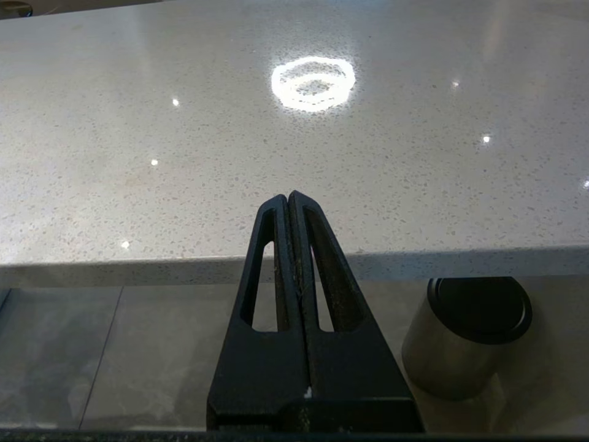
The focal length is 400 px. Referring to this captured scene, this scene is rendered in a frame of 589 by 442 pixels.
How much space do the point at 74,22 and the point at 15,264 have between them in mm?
562

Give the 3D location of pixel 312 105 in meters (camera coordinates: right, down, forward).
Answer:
(0.020, -0.130, 0.447)

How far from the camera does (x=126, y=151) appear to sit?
40.8 centimetres

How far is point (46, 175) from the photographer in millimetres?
390

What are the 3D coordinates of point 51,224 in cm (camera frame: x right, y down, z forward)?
(-22.1, 0.3, 34.1)

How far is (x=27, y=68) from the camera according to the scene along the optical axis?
0.566 m

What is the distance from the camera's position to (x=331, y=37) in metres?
0.561

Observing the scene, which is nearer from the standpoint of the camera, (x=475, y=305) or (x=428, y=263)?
(x=428, y=263)

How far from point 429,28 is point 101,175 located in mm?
468

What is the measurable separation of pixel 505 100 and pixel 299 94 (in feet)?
0.711

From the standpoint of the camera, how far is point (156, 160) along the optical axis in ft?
1.297

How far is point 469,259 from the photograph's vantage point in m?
0.310

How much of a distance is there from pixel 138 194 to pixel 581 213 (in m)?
0.368

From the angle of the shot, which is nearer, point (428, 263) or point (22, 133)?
point (428, 263)

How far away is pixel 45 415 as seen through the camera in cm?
99.3

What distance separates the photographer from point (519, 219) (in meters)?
0.320

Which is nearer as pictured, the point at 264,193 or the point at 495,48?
the point at 264,193
